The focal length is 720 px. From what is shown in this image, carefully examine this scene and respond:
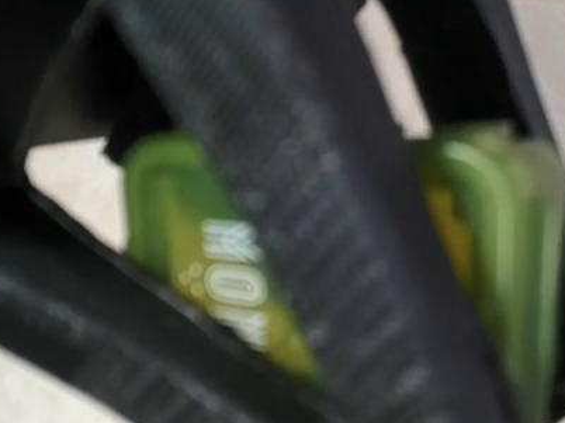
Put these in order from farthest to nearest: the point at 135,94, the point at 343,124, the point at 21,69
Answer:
the point at 135,94 → the point at 21,69 → the point at 343,124

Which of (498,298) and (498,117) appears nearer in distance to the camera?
(498,298)

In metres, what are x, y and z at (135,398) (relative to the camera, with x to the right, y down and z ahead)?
(-0.013, 0.016, 0.061)

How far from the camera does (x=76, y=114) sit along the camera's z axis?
0.097 meters

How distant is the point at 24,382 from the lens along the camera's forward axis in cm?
29.9

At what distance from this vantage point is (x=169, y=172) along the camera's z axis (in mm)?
68

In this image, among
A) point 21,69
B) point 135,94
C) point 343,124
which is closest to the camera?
point 343,124

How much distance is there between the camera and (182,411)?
59 millimetres

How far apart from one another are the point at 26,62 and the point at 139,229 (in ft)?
0.063

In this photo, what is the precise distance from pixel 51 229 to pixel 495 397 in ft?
0.153

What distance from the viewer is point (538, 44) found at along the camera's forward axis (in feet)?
0.999

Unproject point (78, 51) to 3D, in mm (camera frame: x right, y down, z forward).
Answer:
(-20, -16, 70)

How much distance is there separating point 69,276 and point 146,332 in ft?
0.033

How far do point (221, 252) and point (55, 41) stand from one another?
0.98 inches

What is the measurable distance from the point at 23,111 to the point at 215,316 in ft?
0.092

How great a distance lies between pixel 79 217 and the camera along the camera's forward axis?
327 millimetres

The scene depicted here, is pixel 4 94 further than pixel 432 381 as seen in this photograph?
Yes

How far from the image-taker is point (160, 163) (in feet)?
0.224

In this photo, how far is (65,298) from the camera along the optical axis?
63mm

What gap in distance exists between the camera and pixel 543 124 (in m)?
0.076

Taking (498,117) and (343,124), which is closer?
(343,124)

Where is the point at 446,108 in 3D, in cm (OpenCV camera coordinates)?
(1.8, -1.1, 7.8)

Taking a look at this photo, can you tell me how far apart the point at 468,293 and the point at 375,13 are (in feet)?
0.976
